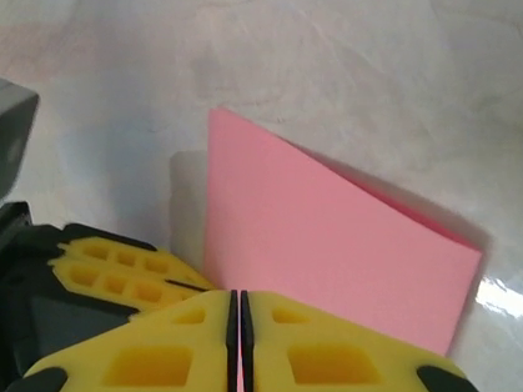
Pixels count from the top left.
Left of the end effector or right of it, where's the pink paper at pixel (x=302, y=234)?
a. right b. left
a. right
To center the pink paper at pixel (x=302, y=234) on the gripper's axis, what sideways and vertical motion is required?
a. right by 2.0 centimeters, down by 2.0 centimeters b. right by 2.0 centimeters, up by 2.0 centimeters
a. right by 2.0 centimeters, down by 2.0 centimeters
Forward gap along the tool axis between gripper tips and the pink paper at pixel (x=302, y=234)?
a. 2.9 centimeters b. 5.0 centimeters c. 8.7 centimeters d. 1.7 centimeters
b. 5.0 centimeters
